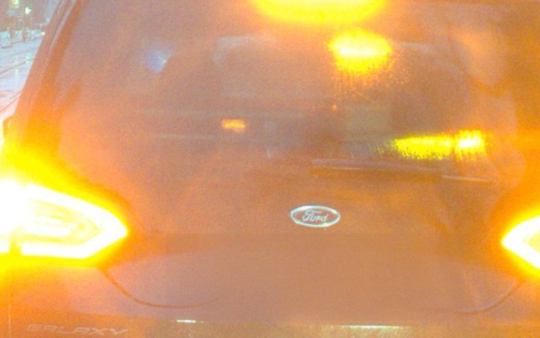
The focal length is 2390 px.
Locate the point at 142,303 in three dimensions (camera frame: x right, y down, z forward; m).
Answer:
(-0.30, 0.31, 5.60)

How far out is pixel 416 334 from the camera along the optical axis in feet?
18.1

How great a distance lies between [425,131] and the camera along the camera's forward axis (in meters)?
5.57

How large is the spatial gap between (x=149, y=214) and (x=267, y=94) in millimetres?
392

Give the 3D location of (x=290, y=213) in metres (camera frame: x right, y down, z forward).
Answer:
(0.05, 0.10, 5.57)

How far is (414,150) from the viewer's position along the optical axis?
5530 millimetres

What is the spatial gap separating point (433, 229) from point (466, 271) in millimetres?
126

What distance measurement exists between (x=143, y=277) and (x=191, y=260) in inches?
4.9

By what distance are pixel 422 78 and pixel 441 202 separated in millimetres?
289

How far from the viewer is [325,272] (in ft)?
18.3

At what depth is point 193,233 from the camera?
551 centimetres

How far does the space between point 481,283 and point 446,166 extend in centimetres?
29

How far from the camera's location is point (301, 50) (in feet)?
18.2

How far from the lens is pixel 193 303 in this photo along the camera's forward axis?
18.2 ft

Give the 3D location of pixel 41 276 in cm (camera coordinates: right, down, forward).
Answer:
(-54, 25, 566)

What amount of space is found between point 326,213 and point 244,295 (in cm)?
27

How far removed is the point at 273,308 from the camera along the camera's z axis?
5.52m

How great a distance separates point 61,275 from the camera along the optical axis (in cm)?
561
